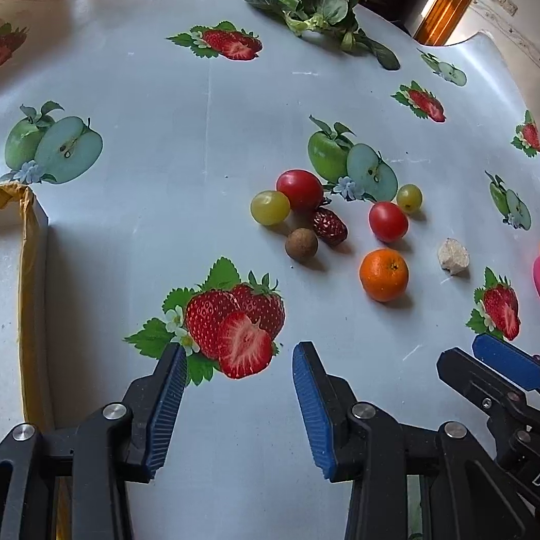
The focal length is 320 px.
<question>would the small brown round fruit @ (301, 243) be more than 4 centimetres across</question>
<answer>No.</answer>
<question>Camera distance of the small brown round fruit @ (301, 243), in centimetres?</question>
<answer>I'd say 19.6 centimetres.</answer>
